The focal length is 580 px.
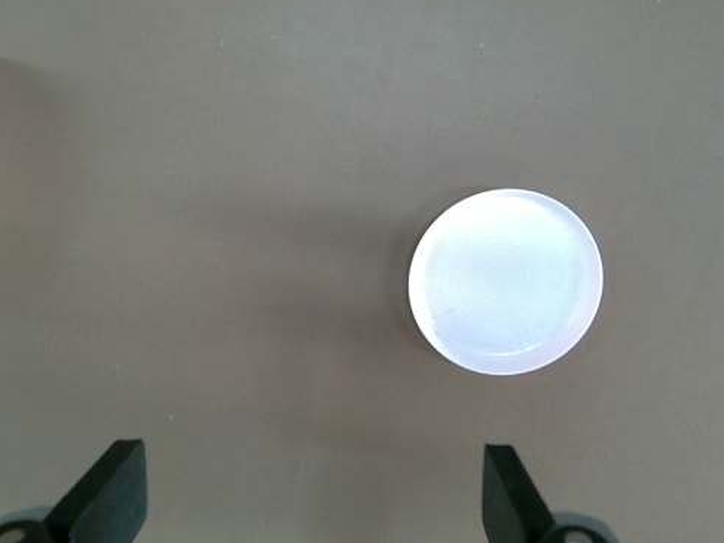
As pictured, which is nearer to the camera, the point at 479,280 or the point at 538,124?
the point at 538,124

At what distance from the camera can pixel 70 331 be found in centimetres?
61.1

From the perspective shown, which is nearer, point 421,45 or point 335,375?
point 421,45

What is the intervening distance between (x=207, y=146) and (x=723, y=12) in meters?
0.494

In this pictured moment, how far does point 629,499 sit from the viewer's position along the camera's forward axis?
0.633 m

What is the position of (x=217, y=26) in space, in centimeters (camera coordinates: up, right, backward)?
(23.1, -13.6, -52.8)

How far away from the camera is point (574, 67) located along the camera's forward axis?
0.526 m

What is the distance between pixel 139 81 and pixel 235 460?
41.0 centimetres

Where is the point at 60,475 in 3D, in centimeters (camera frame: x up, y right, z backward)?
(-23.1, -34.3, -65.5)

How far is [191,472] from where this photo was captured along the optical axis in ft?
2.122

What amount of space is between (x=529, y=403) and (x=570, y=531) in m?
0.526

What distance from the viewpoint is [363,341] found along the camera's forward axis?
1.968 ft

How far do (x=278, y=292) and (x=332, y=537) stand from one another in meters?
0.293

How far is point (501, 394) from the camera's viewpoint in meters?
0.609

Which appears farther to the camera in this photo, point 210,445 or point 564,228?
point 210,445

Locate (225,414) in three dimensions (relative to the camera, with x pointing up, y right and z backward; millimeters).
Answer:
(-154, -148, -627)

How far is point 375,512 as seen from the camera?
0.650 metres

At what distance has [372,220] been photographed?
1.865 ft

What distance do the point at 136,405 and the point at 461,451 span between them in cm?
35.7

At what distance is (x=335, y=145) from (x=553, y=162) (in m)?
0.210

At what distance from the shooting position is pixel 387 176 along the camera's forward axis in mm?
557
